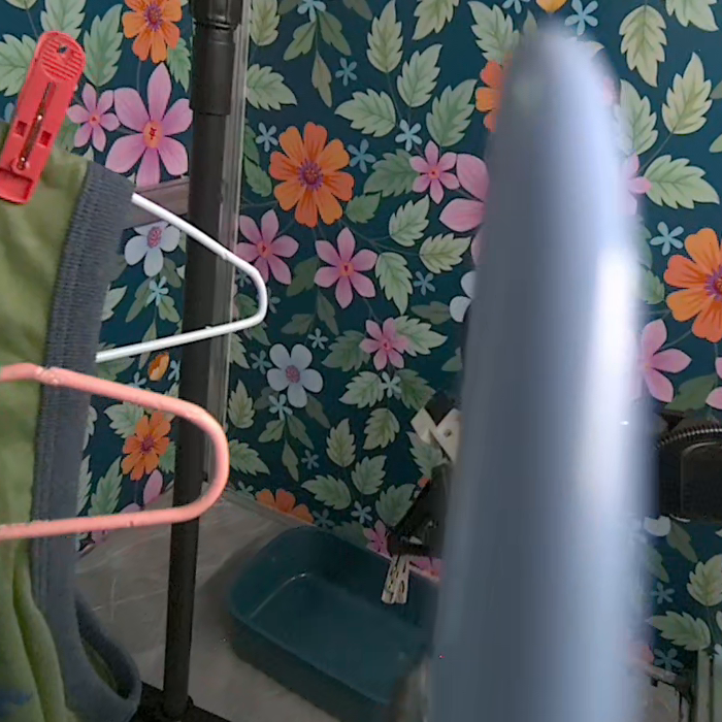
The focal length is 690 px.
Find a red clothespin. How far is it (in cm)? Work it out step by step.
Position in the image: (59, 54)
Endpoints: (10, 202), (68, 35)
Apparent size = √((68 − 10)² + (202 − 35)²) = 177 px
True size ≈ 5.8 cm
Distance = focal length × true size / apparent size = 690 × 5.8 / 177 = 22.6 cm
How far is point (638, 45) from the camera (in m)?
0.698
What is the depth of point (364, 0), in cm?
78.8
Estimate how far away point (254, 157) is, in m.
0.905
